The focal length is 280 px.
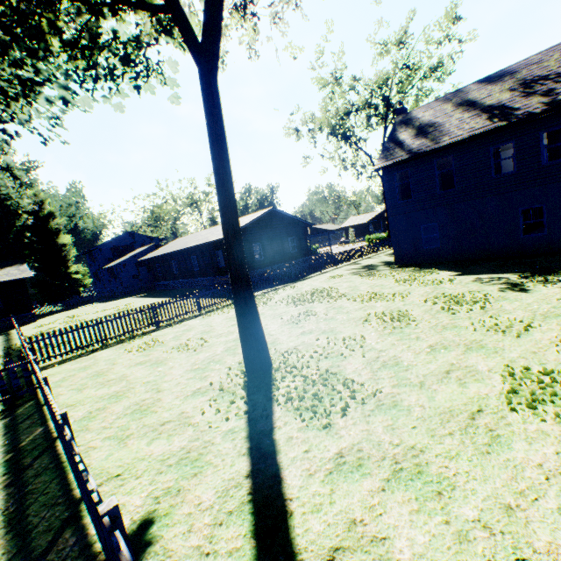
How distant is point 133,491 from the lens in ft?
13.1

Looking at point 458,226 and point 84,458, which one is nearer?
point 84,458

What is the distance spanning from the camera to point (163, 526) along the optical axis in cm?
337

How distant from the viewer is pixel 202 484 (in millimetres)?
3885

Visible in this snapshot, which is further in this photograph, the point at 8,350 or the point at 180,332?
the point at 8,350

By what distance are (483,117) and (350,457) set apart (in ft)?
65.5

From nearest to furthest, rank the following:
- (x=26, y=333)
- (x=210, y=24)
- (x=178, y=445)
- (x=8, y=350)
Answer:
(x=178, y=445) → (x=210, y=24) → (x=8, y=350) → (x=26, y=333)

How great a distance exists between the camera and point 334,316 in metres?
10.7

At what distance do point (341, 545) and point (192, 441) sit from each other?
2.96 metres

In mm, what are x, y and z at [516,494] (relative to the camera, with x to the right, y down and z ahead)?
(2494, 2262, 2961)

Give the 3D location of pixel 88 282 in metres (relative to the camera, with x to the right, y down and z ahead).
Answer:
(-26.39, 0.30, 38.47)

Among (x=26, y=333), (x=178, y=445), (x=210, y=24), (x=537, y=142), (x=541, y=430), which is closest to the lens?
(x=541, y=430)

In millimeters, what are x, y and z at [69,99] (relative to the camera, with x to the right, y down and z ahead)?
(-7903, -6786, 10516)

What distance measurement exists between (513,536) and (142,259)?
41.1 metres

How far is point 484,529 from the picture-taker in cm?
271

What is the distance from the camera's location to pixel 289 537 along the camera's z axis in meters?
2.96

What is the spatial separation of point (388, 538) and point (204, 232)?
110 feet

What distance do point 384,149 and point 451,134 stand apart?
15.6ft

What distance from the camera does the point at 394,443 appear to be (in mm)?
3971

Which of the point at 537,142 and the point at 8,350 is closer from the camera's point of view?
the point at 537,142

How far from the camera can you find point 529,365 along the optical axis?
5211 mm

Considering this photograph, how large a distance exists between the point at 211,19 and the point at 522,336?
961cm

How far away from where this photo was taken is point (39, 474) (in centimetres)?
473
